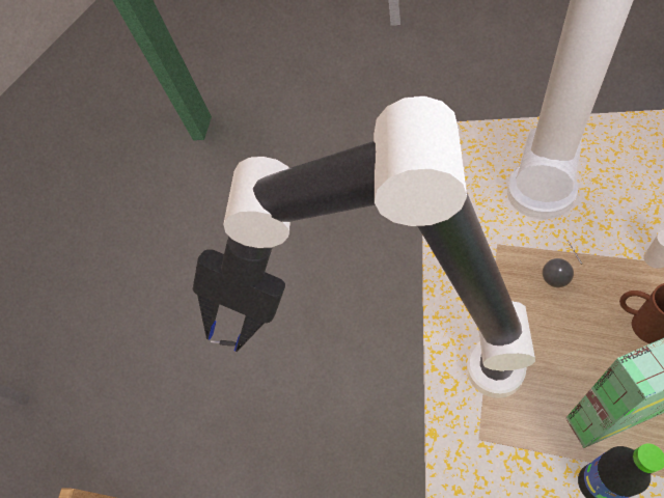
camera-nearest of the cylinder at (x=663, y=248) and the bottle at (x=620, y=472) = The bottle.
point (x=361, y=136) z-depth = 101.4 in.
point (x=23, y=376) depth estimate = 84.8 in.
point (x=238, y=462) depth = 70.4 in.
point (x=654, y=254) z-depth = 35.0 in.
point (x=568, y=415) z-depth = 30.9 in.
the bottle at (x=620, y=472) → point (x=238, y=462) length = 57.6 in.
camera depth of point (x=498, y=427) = 32.0 in.
